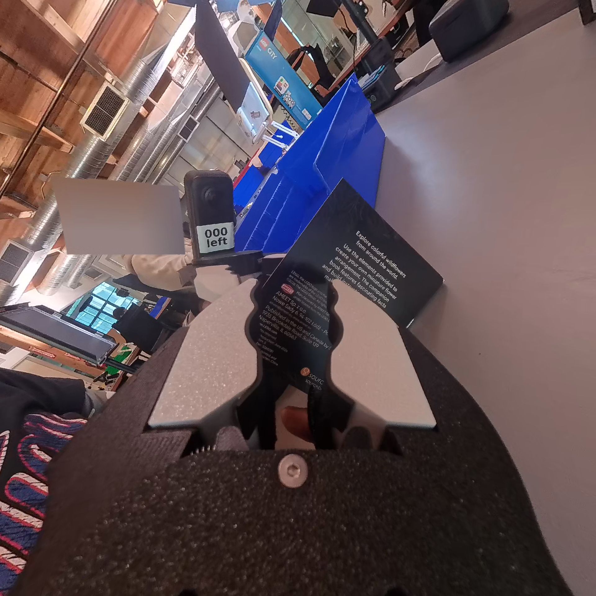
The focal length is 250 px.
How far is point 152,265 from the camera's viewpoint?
0.95 meters

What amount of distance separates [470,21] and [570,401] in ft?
1.59

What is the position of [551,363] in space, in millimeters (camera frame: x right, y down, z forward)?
(113, 29, 112)

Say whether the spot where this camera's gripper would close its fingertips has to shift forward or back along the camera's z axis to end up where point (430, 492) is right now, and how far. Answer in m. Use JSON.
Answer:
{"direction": "back", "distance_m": 0.098}

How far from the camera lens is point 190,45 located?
4914 mm

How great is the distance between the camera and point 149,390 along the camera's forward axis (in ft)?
0.23

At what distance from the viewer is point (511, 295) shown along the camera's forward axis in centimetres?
14.0

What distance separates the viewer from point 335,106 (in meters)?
0.42

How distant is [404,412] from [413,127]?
1.404ft

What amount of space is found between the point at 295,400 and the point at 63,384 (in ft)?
1.00

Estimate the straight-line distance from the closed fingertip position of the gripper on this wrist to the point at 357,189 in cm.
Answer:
19.6

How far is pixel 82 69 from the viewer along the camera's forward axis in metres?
3.43

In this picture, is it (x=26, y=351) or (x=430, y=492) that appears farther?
(x=26, y=351)

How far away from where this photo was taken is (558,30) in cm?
23.4

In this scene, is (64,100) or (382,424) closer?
(382,424)

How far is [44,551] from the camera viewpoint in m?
0.04

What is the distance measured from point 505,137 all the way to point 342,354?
0.838ft

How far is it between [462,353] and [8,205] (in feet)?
18.86

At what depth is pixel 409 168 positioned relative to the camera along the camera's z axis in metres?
0.31

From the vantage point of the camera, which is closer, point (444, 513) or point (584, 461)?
point (444, 513)

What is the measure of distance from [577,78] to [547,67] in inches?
1.88

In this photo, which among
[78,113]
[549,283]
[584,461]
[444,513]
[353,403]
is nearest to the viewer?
[444,513]

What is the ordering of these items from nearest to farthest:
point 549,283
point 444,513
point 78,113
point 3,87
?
point 444,513
point 549,283
point 3,87
point 78,113

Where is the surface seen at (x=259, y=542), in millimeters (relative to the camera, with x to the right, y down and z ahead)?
(-6, 40, 41)

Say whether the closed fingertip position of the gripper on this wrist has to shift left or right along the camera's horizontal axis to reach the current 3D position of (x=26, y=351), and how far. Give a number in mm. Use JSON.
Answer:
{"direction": "left", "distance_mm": 4333}

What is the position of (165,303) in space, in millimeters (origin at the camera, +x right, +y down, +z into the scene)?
(-2247, 97, 4244)

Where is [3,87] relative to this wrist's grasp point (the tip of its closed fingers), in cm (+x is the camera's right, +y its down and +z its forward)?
(-343.3, -244.6, 276.9)
